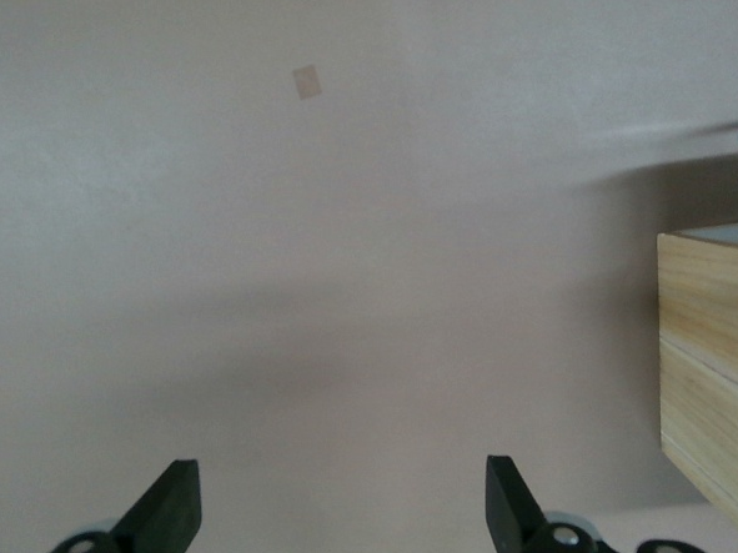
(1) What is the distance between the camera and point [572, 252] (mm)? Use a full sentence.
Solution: Measured from the camera, point [572, 252] is 514 mm away.
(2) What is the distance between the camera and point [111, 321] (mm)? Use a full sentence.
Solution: Measured from the camera, point [111, 321] is 563 mm away.
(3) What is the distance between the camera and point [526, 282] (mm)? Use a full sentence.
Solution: Measured from the camera, point [526, 282] is 524 mm away.
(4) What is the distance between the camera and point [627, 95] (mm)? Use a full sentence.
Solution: Measured from the camera, point [627, 95] is 478 mm away.
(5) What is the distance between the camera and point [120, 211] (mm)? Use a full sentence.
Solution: Measured from the camera, point [120, 211] is 535 mm away.
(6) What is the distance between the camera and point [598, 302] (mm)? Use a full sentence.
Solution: Measured from the camera, point [598, 302] is 524 mm away.
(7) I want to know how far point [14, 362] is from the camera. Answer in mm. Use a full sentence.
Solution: The distance between the camera and point [14, 362] comes out to 581 mm.
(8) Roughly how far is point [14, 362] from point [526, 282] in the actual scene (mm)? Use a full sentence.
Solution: Point [14, 362] and point [526, 282] sit about 608 mm from each other.
